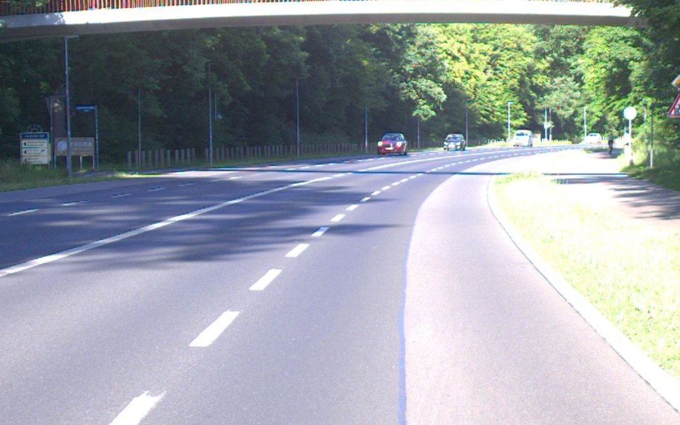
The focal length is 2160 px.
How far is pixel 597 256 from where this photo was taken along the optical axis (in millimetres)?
25597

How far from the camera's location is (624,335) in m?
16.5

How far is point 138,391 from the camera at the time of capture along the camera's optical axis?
12.3 meters

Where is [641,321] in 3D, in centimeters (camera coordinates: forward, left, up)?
(1718, -241, -86)

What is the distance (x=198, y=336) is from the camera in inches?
616

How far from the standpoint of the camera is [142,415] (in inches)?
445

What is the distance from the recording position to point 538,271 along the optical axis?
2402 centimetres

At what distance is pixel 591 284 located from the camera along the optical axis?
21815 millimetres

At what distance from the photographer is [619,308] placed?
18.8m

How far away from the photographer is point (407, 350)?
14.8 m
